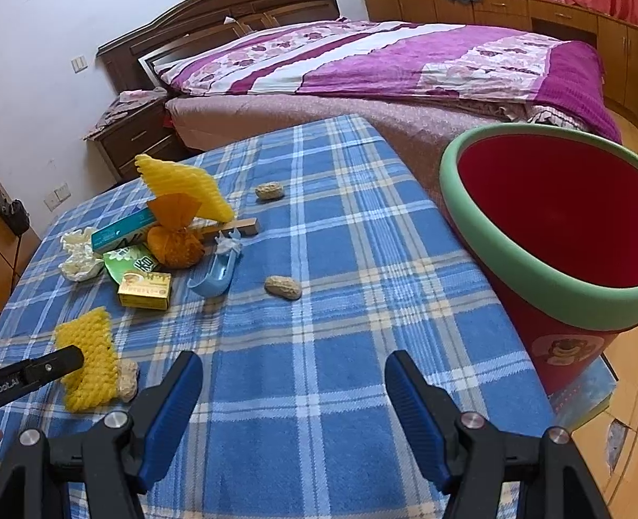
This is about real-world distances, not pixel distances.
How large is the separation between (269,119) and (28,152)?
1539 millimetres

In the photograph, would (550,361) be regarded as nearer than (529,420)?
No

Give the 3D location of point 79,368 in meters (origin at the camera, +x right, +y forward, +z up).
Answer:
(-0.175, 0.182, -0.080)

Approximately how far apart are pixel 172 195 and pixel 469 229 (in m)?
0.23

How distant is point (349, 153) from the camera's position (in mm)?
358

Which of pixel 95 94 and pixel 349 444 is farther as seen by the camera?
pixel 95 94

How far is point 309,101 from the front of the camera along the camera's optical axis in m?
0.89

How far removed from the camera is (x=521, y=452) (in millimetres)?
64

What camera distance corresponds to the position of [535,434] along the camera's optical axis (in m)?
0.12

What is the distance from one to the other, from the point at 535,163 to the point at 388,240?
0.23 m

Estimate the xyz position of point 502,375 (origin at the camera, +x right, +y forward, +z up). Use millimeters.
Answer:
(101, 148, -61)

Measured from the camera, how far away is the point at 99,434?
0.06 metres

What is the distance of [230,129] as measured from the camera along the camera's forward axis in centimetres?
120.4

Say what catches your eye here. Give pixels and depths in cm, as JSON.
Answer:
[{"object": "red bin", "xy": [560, 232], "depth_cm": 32.5}]

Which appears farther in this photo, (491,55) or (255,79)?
(255,79)

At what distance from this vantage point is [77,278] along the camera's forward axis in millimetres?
267

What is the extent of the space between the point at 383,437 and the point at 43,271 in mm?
473

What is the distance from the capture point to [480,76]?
0.57 meters
